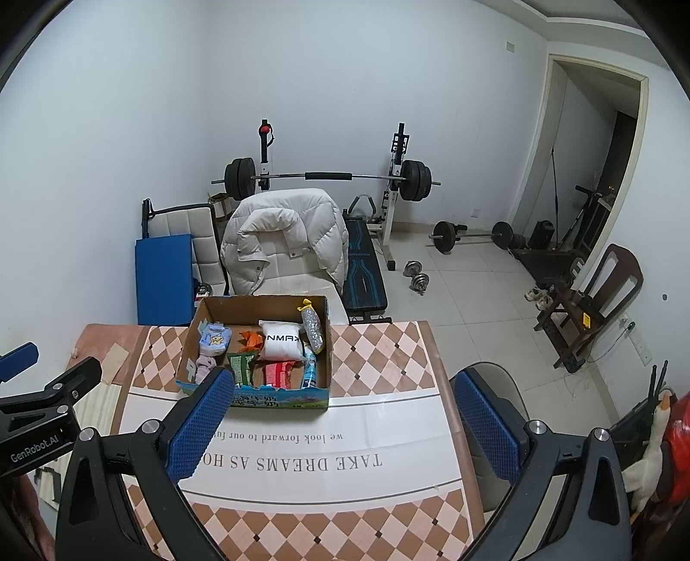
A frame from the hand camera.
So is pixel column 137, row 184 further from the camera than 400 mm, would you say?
Yes
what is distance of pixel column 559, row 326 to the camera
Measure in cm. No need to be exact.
164 cm
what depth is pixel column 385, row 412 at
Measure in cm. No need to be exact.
54 cm
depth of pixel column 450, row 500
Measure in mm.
387 mm
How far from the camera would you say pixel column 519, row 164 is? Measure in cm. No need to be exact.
196 cm
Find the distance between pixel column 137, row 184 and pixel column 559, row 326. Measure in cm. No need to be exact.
292 cm
